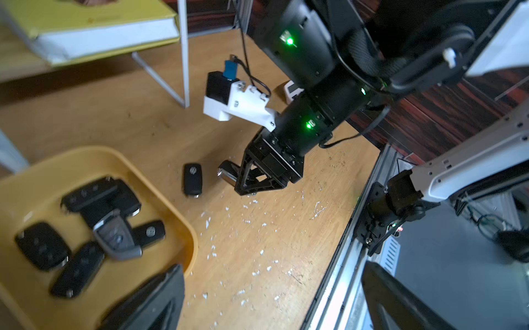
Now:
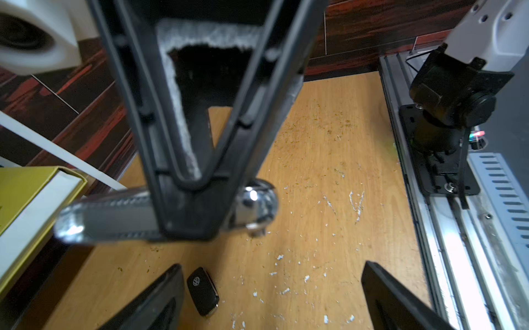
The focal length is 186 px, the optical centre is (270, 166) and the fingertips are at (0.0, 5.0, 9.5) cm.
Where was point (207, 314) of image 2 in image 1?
[188, 195]
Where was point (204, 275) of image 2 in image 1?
[200, 171]
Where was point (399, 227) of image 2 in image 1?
[330, 239]
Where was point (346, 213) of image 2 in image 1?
[308, 210]
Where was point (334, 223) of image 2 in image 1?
[298, 209]
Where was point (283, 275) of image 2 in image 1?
[251, 212]
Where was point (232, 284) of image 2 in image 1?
[215, 192]
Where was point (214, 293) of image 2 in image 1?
[200, 187]
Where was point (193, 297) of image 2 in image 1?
[184, 178]
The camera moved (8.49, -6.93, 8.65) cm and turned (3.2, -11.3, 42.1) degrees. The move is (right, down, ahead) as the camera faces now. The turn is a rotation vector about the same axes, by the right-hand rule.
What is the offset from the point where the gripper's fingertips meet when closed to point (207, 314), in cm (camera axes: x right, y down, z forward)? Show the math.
In image 1: (188, 195)
Lens distortion: small, but non-square pixels can throw off triangulation
Depth ≈ 26.6 cm
Right of the camera ≈ -9.1 cm
Down from the camera ≈ 19.9 cm
From the fingertips = (right, down, depth) − fingertips = (-9.1, 19.9, 26.6) − (0.0, 5.0, 9.5) = (-9.1, 14.9, 17.1) cm
If I closed now, would that point be between the fingertips? no
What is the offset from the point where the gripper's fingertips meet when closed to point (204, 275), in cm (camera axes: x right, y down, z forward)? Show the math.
In image 1: (200, 171)
Lens distortion: small, but non-square pixels can throw off triangulation
Depth ≈ 29.5 cm
Right of the camera ≈ -10.7 cm
Down from the camera ≈ 16.2 cm
From the fingertips = (right, down, depth) − fingertips = (-10.7, 16.2, 29.5) − (0.0, 5.0, 9.5) = (-10.7, 11.2, 20.0) cm
If I closed now, would that point be between the fingertips? no
